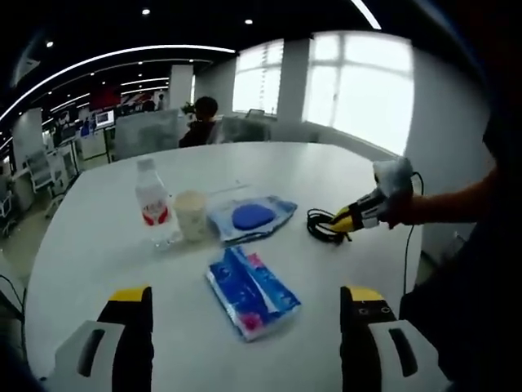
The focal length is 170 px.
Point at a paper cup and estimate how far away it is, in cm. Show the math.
Location: (191, 202)
Edge pixels: (189, 190), (189, 240)
Size in the image = 240 - 190 = 50 px
Real size ≈ 10.2 cm
Distance from the camera = focal length · real size / size in the image = 170 · 10.2 / 50 = 34.7 cm
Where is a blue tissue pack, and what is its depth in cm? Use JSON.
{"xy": [254, 298], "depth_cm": 21.9}
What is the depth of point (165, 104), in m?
4.277
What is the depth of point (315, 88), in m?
2.394
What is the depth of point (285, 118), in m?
3.136
